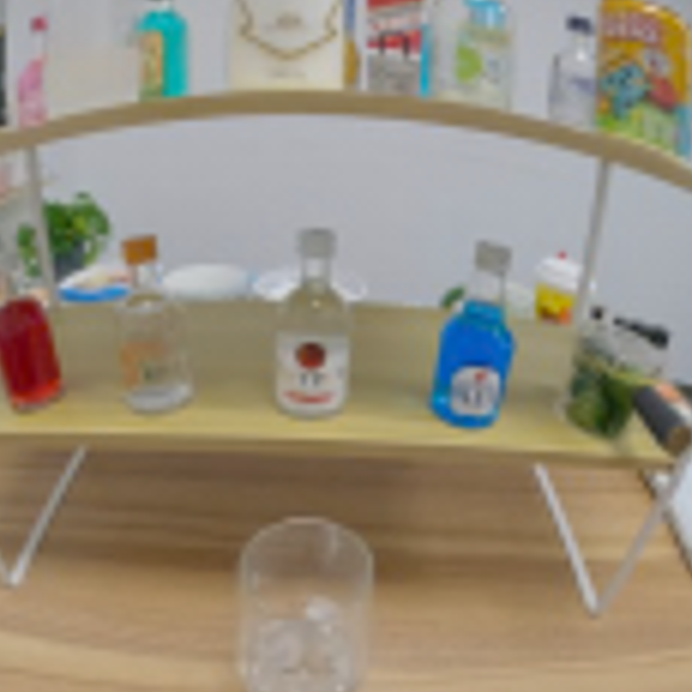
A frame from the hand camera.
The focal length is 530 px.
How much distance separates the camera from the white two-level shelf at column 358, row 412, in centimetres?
29.3

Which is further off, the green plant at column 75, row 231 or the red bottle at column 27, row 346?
green plant

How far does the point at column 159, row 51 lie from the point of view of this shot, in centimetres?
28.5

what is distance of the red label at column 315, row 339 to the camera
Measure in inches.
10.3

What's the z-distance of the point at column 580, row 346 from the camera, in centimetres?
28.6

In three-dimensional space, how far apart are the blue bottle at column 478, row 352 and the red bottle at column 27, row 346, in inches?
9.8

